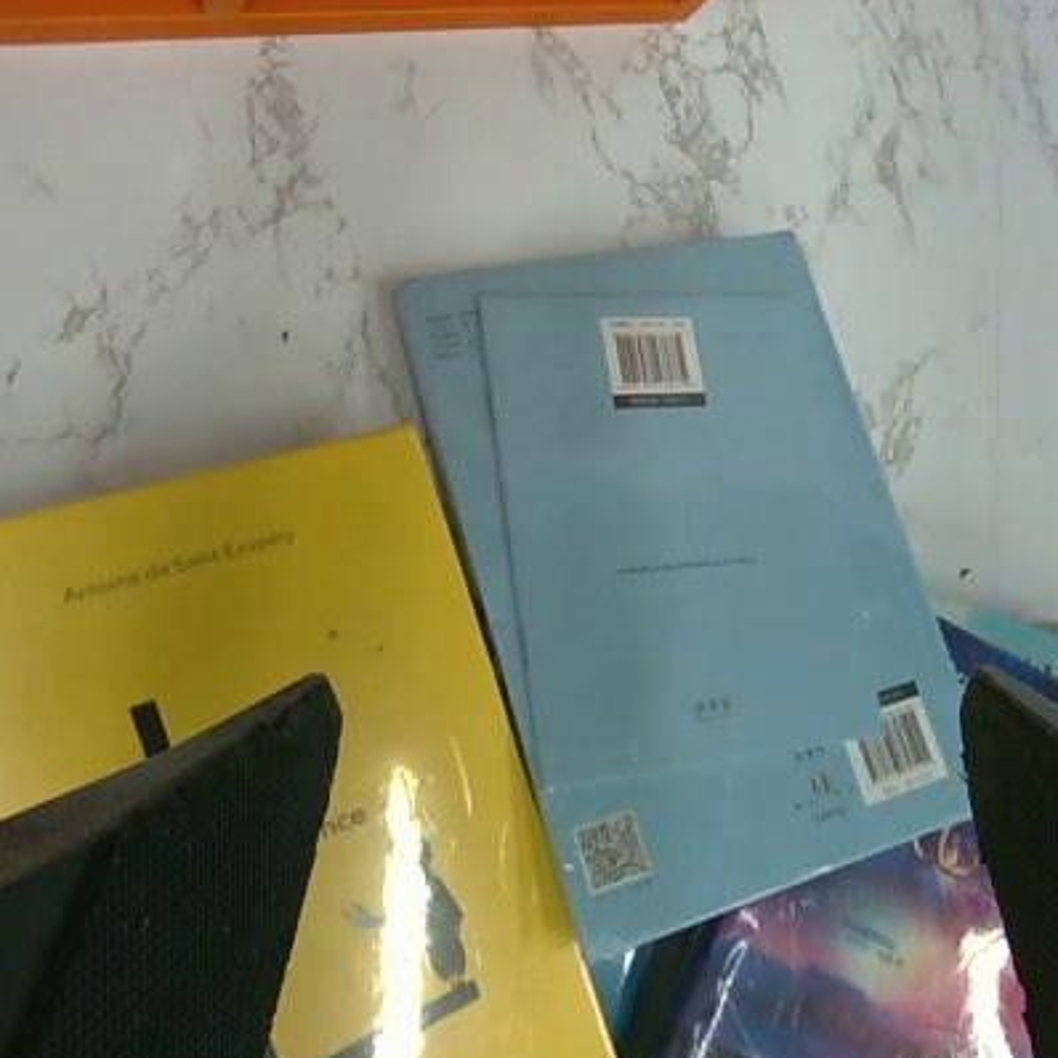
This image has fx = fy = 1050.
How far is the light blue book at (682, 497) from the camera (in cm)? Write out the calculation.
Actual size ≈ 15.5 cm
Edges: (660, 299), (713, 761)
Size in pixels = √((713 - 660)² + (761 - 299)²) = 465 px
Depth = focal length · actual size / size in pixels = 1050 · 15.5 / 465 = 35.0 cm
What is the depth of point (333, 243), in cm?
33.3
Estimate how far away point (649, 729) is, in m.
0.315
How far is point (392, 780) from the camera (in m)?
0.288
